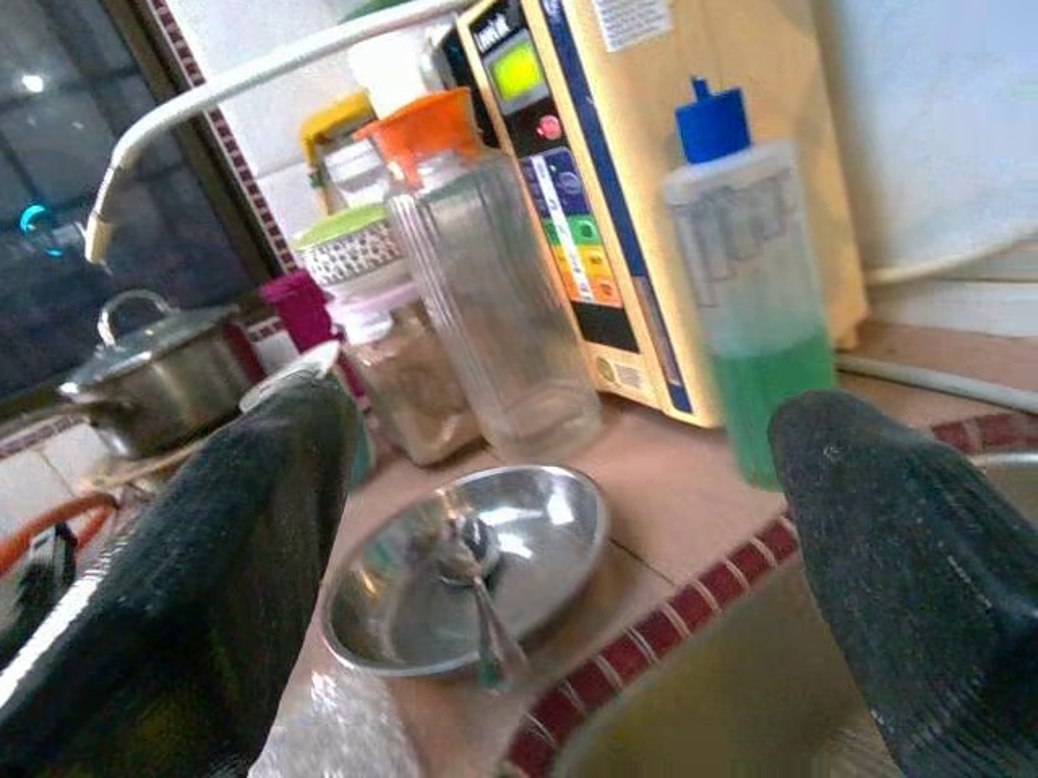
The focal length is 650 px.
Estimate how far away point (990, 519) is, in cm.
6.2
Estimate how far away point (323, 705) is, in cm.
30.4
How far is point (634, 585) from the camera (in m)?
0.324
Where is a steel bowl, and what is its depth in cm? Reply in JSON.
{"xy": [394, 619], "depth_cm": 36.1}
